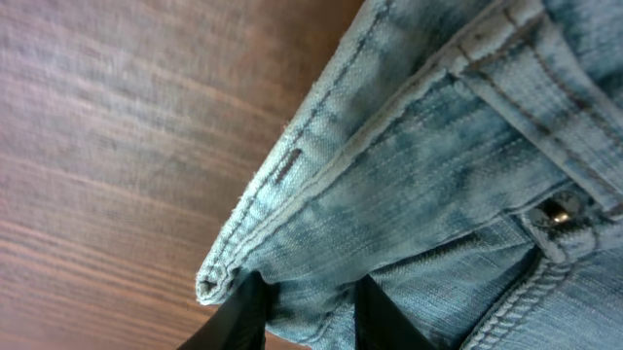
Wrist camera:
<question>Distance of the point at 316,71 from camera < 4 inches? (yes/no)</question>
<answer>yes</answer>
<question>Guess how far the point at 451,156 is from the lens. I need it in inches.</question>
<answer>2.6 inches or so.</answer>
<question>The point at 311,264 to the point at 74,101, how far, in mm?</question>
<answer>Around 66 millimeters.</answer>
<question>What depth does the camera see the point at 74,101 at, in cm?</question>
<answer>Depth: 6.5 centimeters.</answer>
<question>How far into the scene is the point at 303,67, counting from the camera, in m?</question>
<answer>Close to 0.060 meters.</answer>
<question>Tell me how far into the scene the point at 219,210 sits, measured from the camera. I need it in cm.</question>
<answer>It's about 8.3 centimeters away.</answer>
